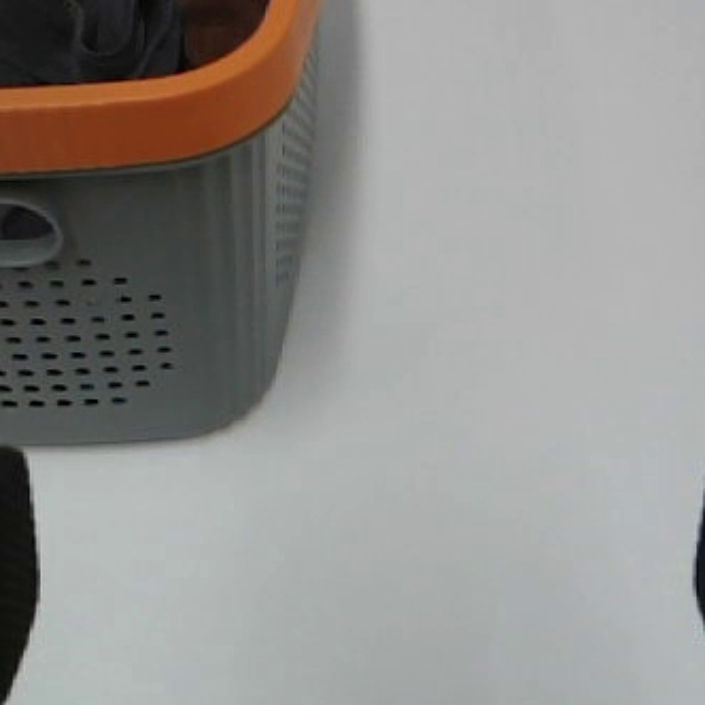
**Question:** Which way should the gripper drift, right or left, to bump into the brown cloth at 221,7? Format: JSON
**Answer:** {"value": "left"}

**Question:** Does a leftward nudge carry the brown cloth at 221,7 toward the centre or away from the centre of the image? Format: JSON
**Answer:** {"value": "away from the centre"}

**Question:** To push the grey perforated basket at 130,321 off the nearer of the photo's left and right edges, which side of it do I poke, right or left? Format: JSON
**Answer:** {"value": "right"}

